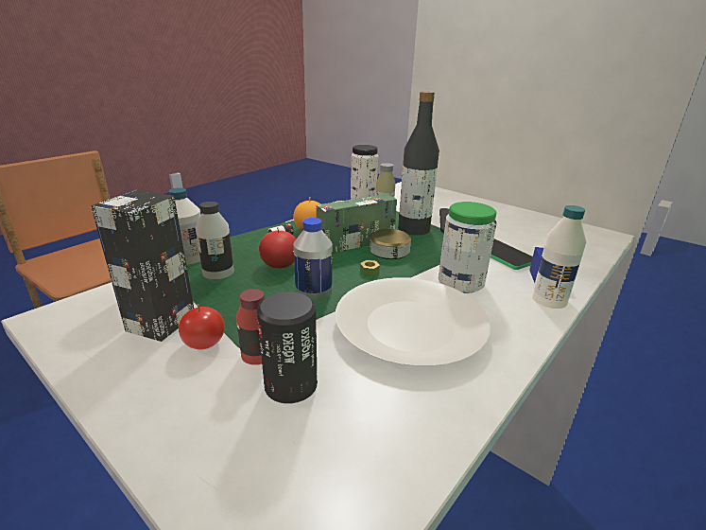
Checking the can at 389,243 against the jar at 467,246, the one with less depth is the jar.
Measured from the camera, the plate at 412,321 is 67 cm away.
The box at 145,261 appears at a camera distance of 56 cm.
